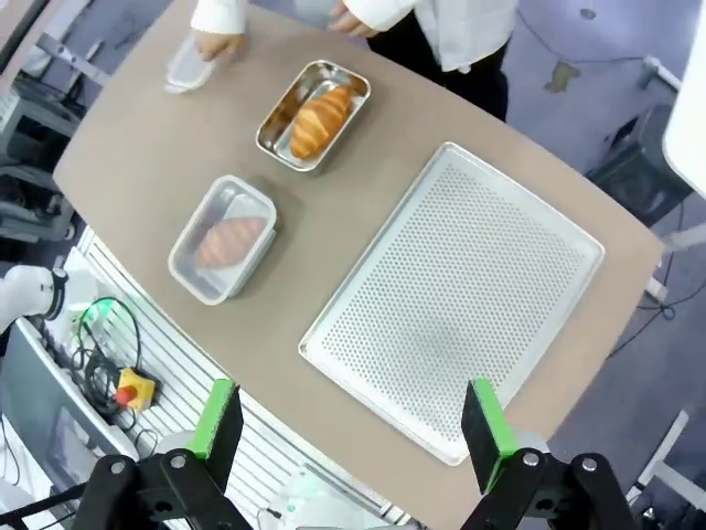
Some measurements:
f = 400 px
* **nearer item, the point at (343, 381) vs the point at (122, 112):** the point at (343, 381)
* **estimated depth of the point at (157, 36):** 29 inches
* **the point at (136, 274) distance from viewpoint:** 27 inches
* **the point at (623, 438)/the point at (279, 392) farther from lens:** the point at (623, 438)
